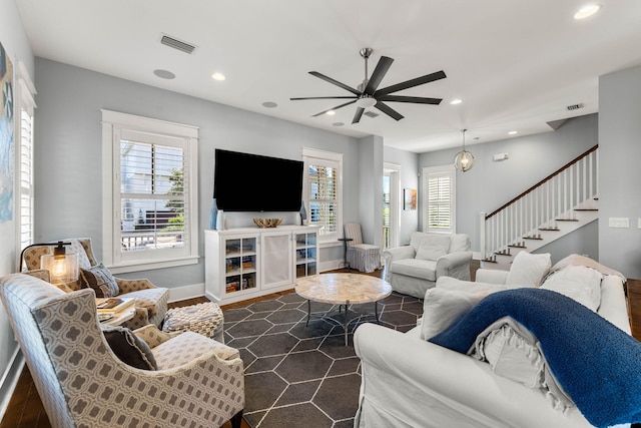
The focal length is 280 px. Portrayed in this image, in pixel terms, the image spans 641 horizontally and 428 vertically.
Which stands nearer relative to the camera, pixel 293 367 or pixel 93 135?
pixel 293 367

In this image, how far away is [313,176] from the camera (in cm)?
552

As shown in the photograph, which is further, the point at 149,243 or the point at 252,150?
the point at 252,150

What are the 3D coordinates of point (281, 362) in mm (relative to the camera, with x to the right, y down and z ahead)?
(-327, 1258, 2375)

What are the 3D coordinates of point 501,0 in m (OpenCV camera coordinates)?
(1.37, -1.62, 2.12)

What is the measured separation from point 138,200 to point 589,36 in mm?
5144

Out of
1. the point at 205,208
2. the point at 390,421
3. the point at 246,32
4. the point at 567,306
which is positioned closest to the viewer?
the point at 567,306

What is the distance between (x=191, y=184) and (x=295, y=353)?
271cm

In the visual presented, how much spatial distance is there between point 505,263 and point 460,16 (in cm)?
495

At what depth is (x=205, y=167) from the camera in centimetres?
411

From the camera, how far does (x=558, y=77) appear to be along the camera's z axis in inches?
135

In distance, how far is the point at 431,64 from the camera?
10.3ft

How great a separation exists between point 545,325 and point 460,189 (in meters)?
7.02

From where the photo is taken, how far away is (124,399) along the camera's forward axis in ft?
3.73

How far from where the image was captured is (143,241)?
362 centimetres

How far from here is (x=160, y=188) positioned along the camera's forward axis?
3727 millimetres

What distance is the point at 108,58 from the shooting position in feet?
9.91

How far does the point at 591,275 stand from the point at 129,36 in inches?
165

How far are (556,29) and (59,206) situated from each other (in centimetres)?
527

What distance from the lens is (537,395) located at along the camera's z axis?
1.01m

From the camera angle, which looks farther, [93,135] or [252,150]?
[252,150]

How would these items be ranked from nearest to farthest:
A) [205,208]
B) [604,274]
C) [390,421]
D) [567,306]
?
[567,306] → [390,421] → [604,274] → [205,208]

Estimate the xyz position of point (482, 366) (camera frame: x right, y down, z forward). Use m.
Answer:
(0.67, 0.63, 1.17)
